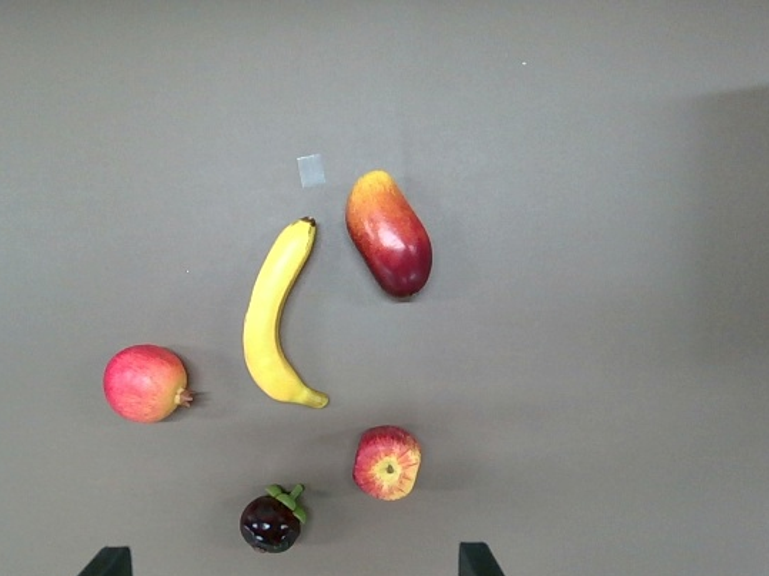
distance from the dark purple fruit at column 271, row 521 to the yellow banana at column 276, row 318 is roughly 19.9 cm
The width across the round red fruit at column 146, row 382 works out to 7.9 cm.
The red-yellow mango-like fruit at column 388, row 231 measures 6.3 cm across.
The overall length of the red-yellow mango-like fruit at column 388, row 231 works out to 11.6 cm.
